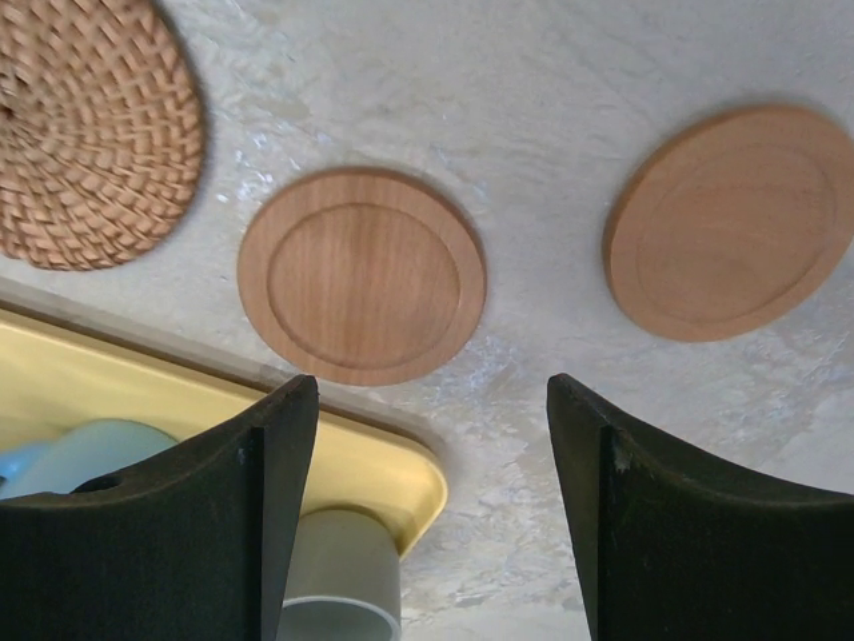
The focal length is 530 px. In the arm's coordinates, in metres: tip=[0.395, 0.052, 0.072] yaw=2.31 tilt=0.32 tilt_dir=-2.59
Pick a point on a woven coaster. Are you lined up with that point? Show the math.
Woven coaster: pixel (102, 132)
Going straight down, the gripper lands at: (424, 292)
Error right in the picture ~ -0.096 m
Error up in the picture ~ 0.059 m
Picture right, in the arm's axes = (cos(yaw), sin(yaw)) = (cos(2.31), sin(2.31)) = (-0.674, 0.739)
Picture up, in the arm's axes = (-sin(yaw), cos(yaw)) = (-0.739, -0.674)
Move = error right * picture right + error up * picture up = -0.096 * (-0.674, 0.739) + 0.059 * (-0.739, -0.674) = (0.021, -0.111) m
Goal = tip + move = (0.395, 0.052) + (0.021, -0.111) = (0.416, -0.059) m
Distance to move = sqrt(0.021**2 + (-0.111)**2) = 0.113 m
Lined up (within 0.02 m)? 0.113 >= 0.02, so no
